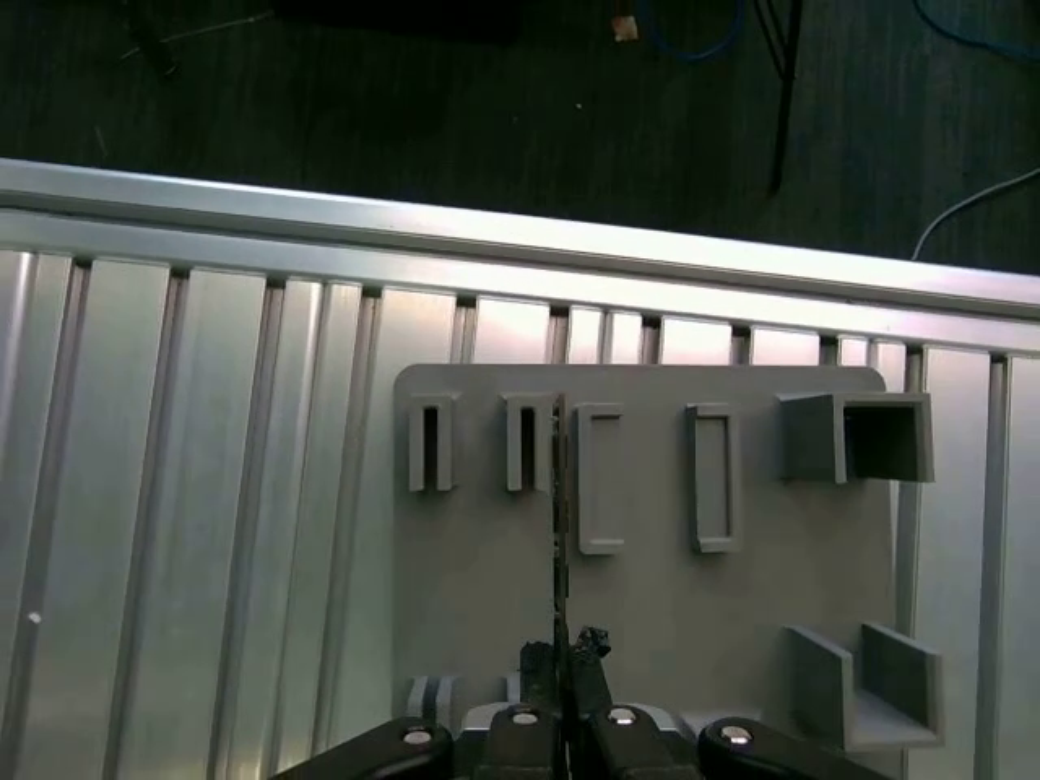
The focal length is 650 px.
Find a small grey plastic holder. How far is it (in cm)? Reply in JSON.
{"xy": [836, 426], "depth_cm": 22.9}
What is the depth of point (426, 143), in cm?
112.4
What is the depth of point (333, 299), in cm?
26.6
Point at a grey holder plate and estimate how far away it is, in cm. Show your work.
Position in the image: (702, 551)
Edges: (395, 557), (891, 557)
Apparent size = 891 - 395 = 496 px
True size ≈ 20.6 cm
Distance = focal length * true size / apparent size = 650 * 20.6 / 496 = 27.0 cm
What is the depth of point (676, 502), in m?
0.263
